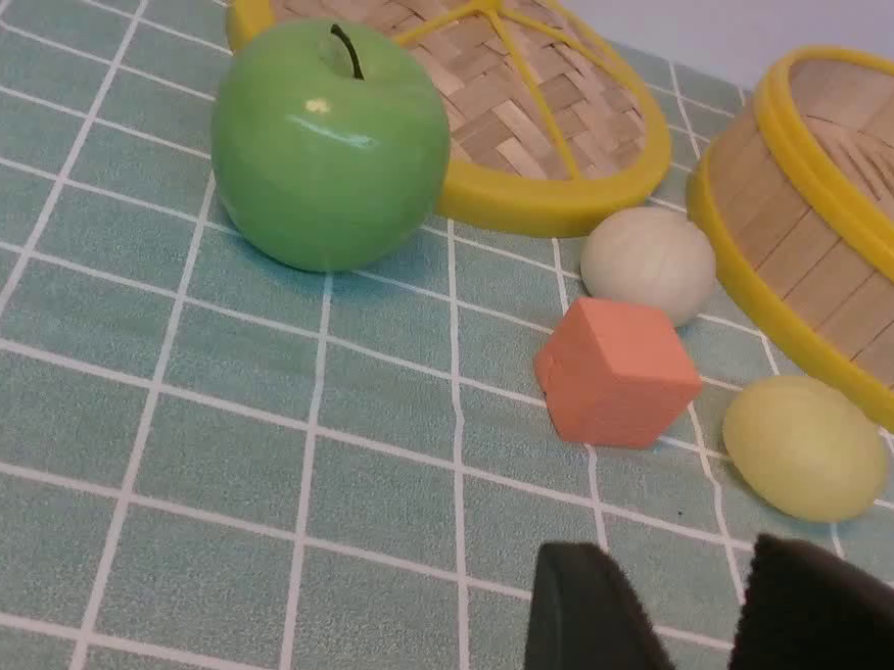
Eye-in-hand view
Query: how far is it the orange cube at [615, 369] to the basket at [833, 175]
I need it in cm.
Result: About 15.6 cm, straight-line.
Query: Before I do anything, I need to know how wide the orange cube is. I need it in cm.
Result: 5.5 cm wide.
Query: Camera distance of the basket at [833, 175], in cm?
Result: 37.1 cm.
Query: What's the z-distance of the orange cube from the camera, in cm?
Result: That's 29.5 cm.
